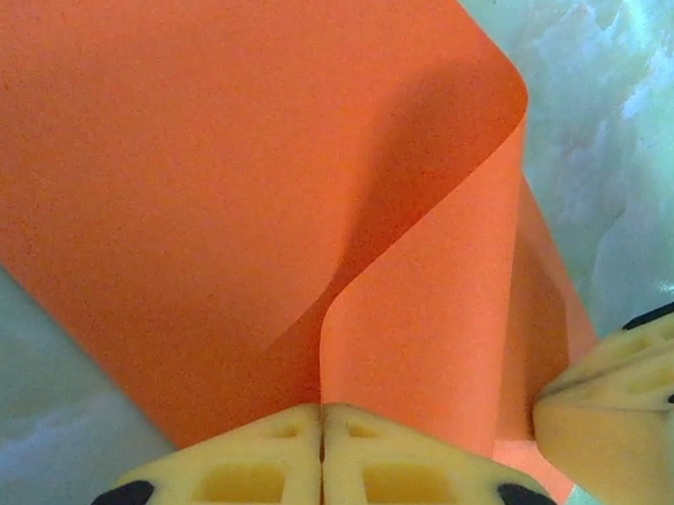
In this photo, of the paper located at (155, 114) and the surface at (343, 152), the more distant one is the surface at (343, 152).
When the surface at (207, 187) and the surface at (490, 170) are compared by distance to the camera, the closer is the surface at (207, 187).
In the real scene, the surface at (389, 472) and the surface at (619, 143) are separated by 5 inches, point to point.
Measured from the camera, the surface at (377, 134) is 4 inches away.
A string stretched from the paper located at (155, 114) to the surface at (490, 170) would measure 3 inches.
Of the surface at (619, 143) and the surface at (389, 472), the one sitting further away is the surface at (619, 143).
The surface at (149, 473) sits 3 inches from the camera.
